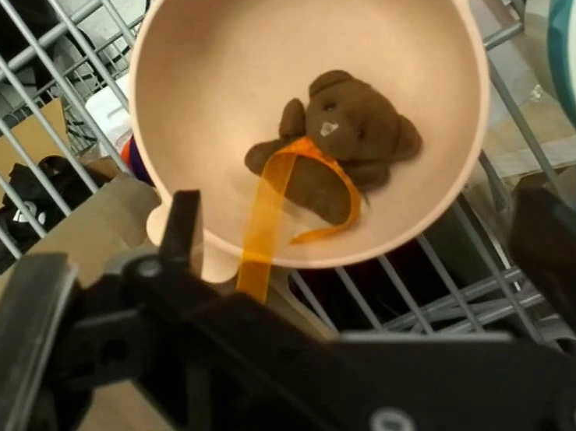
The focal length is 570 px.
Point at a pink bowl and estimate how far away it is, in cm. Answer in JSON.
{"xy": [219, 27], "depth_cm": 21.1}
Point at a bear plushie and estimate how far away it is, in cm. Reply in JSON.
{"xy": [355, 131], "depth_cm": 20.2}
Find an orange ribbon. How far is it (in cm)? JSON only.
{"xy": [266, 205], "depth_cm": 21.0}
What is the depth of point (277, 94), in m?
0.225
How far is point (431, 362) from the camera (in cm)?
9.0
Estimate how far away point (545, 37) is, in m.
0.179
